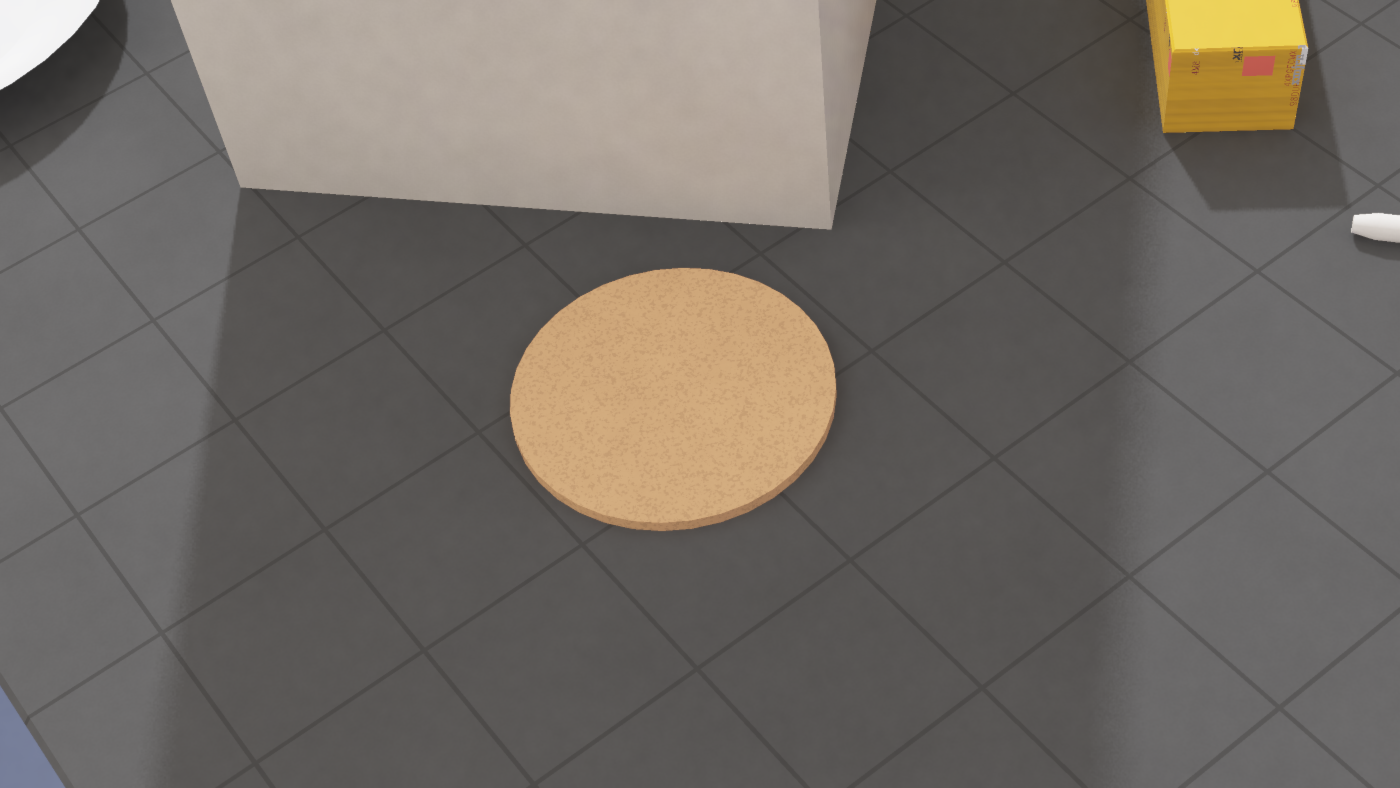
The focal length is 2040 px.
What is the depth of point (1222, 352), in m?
0.60
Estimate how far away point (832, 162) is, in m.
0.64
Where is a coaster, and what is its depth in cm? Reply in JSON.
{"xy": [673, 399], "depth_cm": 60.6}
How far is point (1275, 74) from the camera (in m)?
0.64
